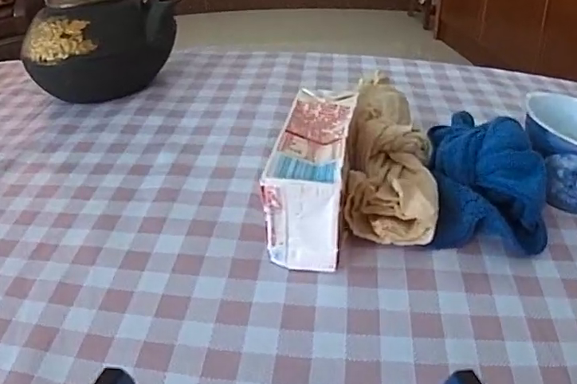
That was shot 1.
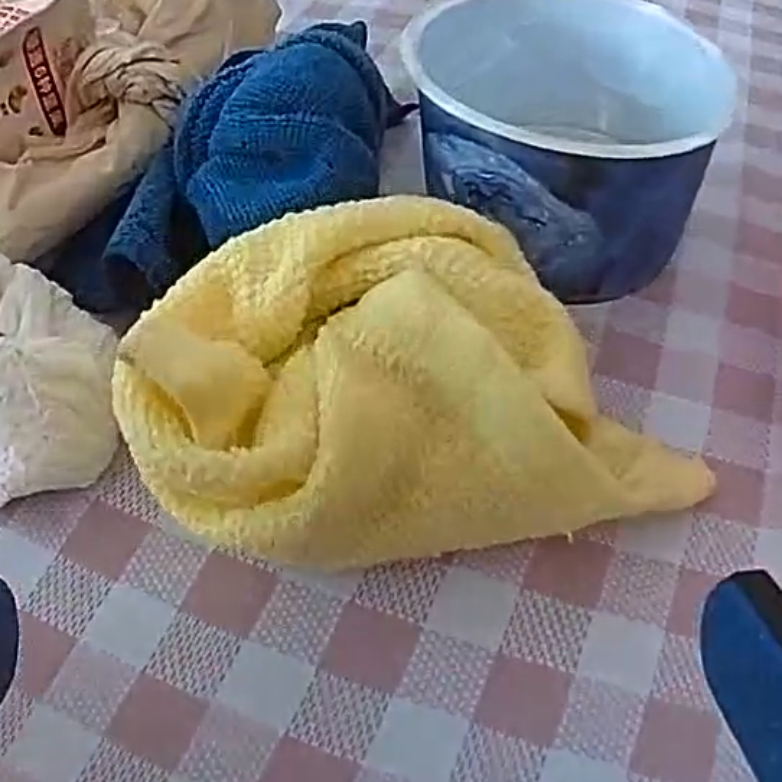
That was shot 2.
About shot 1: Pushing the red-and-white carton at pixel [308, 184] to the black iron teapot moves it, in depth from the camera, farther
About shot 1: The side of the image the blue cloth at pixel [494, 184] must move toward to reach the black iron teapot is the left.
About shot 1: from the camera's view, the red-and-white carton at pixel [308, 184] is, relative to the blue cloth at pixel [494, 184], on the left.
